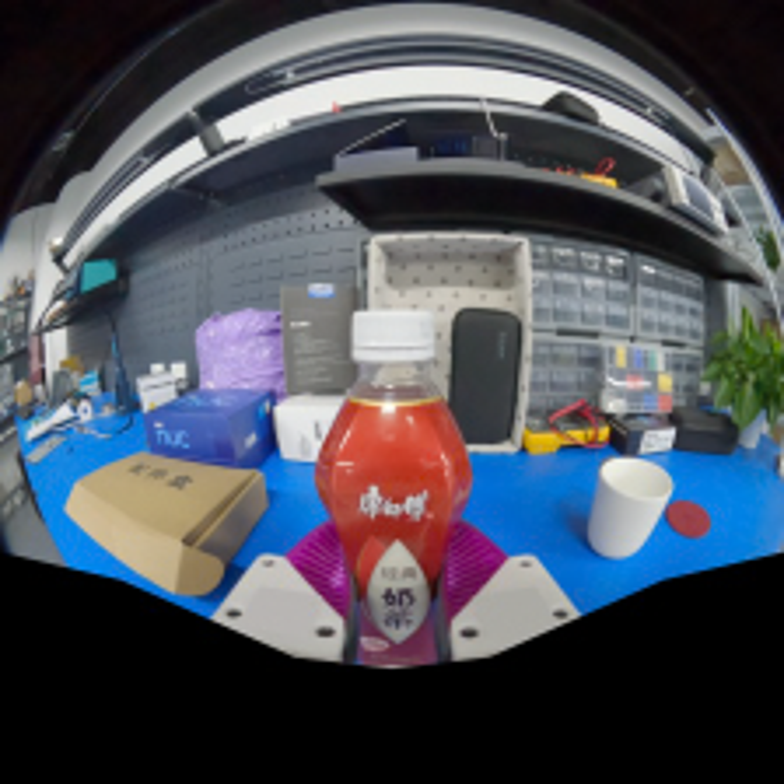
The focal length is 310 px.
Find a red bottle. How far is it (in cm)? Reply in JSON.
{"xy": [393, 470], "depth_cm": 8.8}
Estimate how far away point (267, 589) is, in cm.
7.3
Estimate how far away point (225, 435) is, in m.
0.368
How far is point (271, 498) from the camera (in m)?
0.363
